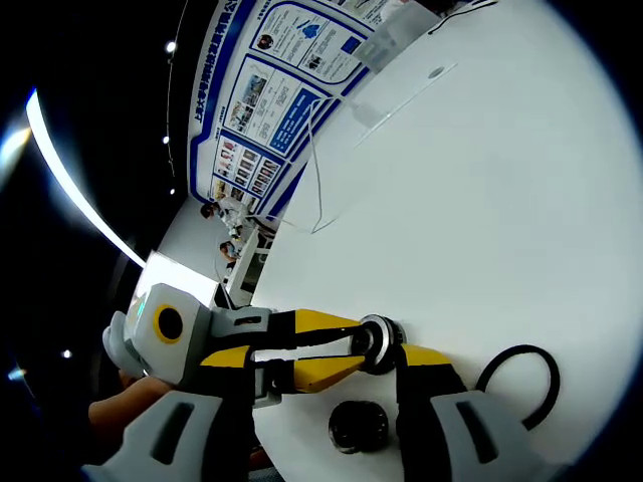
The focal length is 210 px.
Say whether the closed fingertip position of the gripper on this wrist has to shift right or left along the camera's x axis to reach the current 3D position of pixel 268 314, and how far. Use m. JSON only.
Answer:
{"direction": "left", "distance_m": 0.049}

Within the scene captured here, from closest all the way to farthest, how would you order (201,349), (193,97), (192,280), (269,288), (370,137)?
(201,349)
(370,137)
(269,288)
(193,97)
(192,280)

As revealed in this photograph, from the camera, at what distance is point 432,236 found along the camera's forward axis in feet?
0.49

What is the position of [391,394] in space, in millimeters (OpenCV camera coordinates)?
(44, 98, 113)

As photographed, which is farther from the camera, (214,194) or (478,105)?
(214,194)

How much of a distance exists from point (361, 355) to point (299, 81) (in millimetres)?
2367

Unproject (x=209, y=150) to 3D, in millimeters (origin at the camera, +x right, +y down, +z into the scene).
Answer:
(-1799, -1523, 2682)

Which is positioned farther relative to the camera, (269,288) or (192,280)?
(192,280)

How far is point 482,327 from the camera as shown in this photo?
8.6cm

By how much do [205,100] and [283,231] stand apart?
260.6cm

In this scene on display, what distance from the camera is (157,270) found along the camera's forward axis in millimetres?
3166

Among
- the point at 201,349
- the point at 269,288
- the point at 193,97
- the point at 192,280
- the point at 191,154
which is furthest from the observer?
the point at 192,280

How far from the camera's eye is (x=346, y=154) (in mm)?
468

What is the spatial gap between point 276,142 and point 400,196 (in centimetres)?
270.1

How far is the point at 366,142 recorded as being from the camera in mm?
387

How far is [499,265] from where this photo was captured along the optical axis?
0.298 feet

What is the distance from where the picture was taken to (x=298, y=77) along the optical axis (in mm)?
1624

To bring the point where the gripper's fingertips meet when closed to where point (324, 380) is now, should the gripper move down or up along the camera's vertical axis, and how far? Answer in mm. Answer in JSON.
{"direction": "down", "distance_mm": 19}

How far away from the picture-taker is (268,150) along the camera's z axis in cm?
259.5

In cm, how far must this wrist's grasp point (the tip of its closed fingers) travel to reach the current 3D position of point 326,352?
8.6

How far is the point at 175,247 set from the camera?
11.440ft

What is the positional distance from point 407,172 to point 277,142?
2.68 m

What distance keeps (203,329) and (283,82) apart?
7.845 ft

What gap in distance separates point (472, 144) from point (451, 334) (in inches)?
6.27

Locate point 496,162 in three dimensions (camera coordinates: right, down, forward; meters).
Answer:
(0.129, -0.065, 0.111)

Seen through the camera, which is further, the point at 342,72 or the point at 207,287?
the point at 207,287

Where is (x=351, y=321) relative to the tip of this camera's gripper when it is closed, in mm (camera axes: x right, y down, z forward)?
(14, -9, 19)
